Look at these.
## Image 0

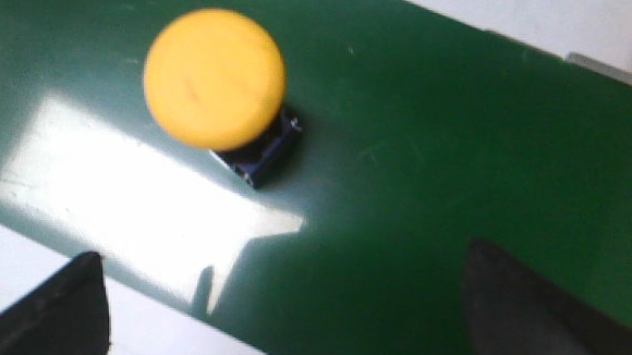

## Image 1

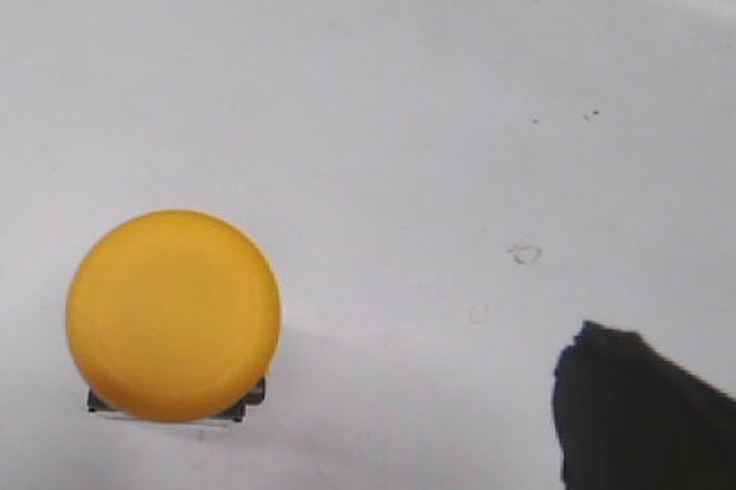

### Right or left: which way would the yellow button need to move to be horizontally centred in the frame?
Right.

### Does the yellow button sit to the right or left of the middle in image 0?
Left.

